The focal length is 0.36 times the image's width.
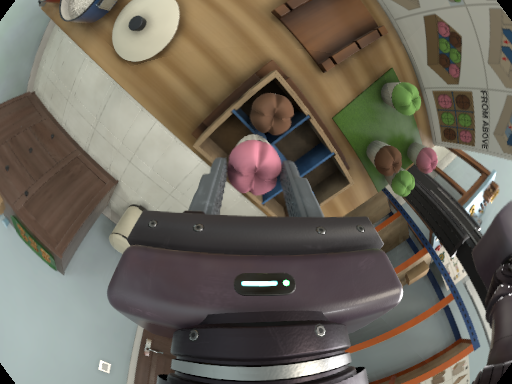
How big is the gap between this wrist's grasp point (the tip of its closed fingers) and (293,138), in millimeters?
131

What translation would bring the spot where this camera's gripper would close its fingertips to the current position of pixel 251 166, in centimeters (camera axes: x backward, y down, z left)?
(1.7, 0.0, 0.2)

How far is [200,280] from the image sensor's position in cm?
5.1

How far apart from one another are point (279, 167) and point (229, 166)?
0.143 ft

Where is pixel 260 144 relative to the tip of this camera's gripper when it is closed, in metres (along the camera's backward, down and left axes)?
(0.008, -0.020, -0.006)

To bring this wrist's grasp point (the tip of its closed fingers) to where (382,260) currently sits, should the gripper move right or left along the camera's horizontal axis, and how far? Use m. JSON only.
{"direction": "right", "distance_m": 0.052}

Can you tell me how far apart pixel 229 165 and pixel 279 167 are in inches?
1.72

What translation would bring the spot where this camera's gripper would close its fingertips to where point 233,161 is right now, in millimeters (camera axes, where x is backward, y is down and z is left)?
(15, -4, 16)

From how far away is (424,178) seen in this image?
637mm

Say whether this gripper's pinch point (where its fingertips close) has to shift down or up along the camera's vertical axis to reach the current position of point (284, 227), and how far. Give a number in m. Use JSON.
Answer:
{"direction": "down", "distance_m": 0.035}

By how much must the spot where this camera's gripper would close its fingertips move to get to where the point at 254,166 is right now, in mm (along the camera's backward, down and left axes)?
(17, 0, -1)

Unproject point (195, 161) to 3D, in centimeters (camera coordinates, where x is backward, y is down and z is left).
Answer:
(-115.7, -19.9, 39.5)

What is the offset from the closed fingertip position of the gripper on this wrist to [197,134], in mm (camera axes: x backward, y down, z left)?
(-96, -66, 86)

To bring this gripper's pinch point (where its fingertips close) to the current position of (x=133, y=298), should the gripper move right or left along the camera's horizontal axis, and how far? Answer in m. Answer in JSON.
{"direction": "left", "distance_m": 0.036}

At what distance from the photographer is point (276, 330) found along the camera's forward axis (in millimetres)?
34

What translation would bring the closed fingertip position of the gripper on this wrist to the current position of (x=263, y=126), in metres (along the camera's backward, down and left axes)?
(-0.031, -0.051, -0.010)

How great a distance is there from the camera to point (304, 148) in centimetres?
27.4

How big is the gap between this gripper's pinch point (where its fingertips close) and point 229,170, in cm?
2.2

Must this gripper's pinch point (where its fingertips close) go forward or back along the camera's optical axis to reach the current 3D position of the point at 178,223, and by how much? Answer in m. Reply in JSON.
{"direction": "back", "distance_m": 0.091}

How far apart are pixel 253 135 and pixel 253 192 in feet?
0.202
